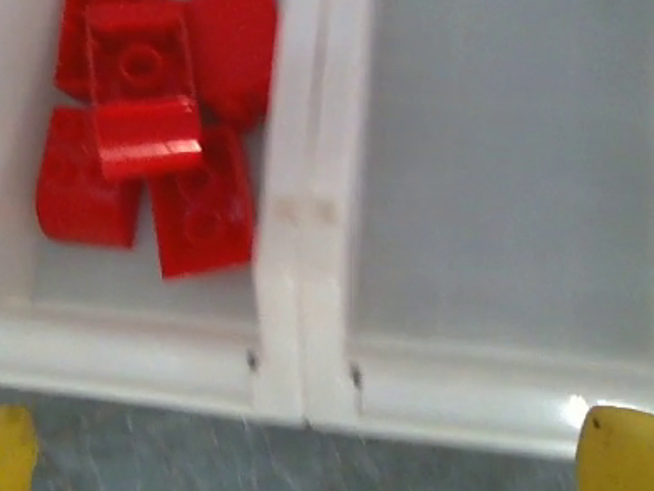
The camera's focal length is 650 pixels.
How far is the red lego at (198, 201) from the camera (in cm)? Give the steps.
True span ≈ 3.4 cm
Edge pixels: (152, 208), (251, 194)
Span in the image = √((251 - 152)² + (208 - 194)²) = 100 px
Depth = focal length · true span / span in the image = 650 · 3.4 / 100 = 22.1 cm
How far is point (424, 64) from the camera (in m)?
0.241
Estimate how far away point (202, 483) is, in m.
0.223
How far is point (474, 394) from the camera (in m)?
0.176
